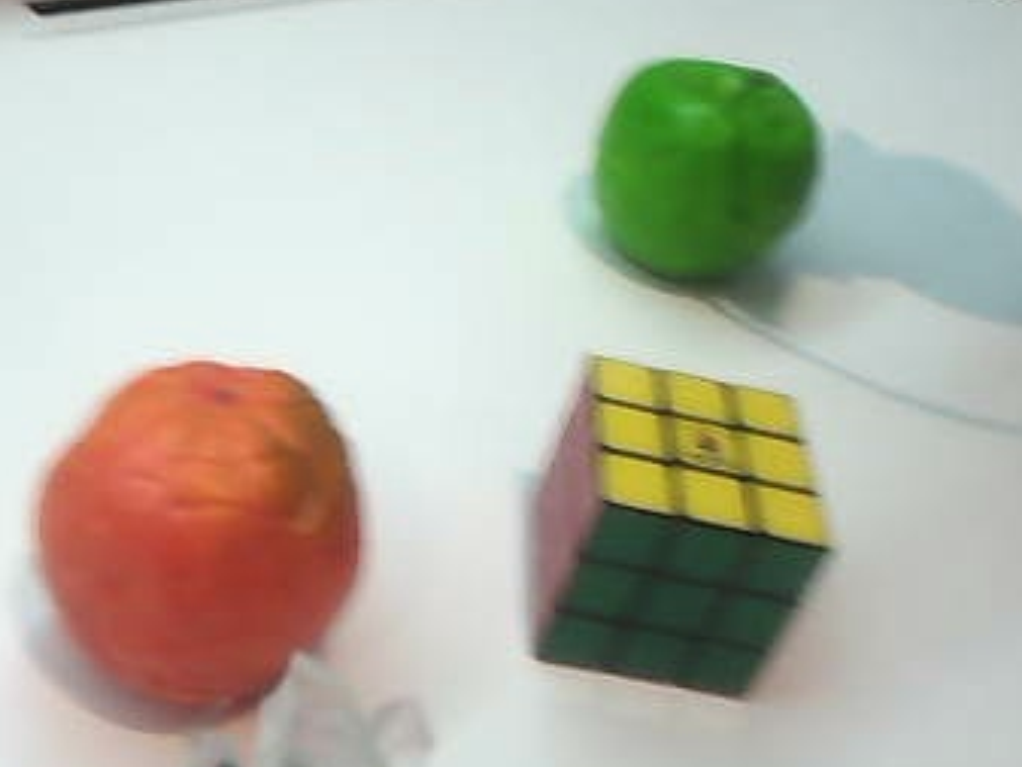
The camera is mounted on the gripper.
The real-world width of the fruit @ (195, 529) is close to 7.3 centimetres.
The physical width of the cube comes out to 7.4 centimetres.
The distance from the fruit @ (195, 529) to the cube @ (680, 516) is 11.6 centimetres.
